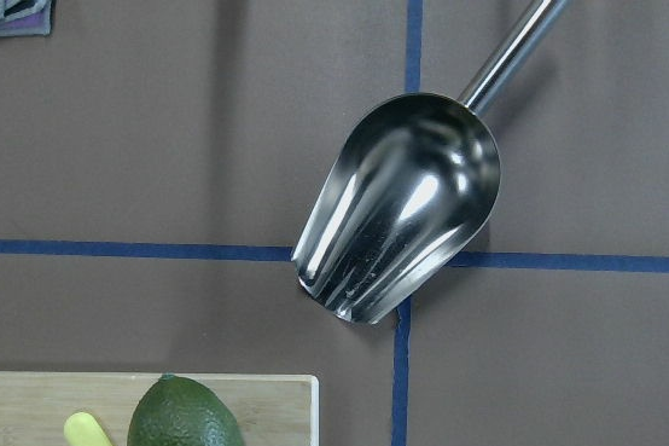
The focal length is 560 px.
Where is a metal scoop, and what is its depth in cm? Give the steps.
Location: (412, 184)
Edges: (367, 115), (499, 181)
Apparent size = √((499 − 367)² + (181 − 115)²) = 148 px
Physical size ≈ 8.7 cm
Depth = focal length × physical size ÷ apparent size = 560 × 8.7 ÷ 148 = 32.9 cm
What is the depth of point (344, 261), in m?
0.358
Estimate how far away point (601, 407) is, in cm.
35.4
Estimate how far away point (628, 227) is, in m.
0.359
